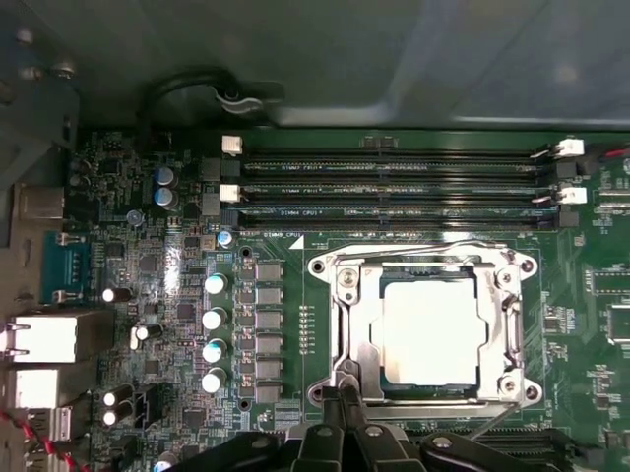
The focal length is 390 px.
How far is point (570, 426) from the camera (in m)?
0.17
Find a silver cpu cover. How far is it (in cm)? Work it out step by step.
Position in the image: (425, 315)
Endpoints: (331, 332), (522, 327)
Size in the image = sqrt((522 - 331)^2 + (332 - 327)^2) = 191 px
Actual size: about 8.2 cm
Distance from the camera = focal length * actual size / size in the image = 390 * 8.2 / 191 = 16.7 cm
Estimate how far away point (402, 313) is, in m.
0.16
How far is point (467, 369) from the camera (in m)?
0.16
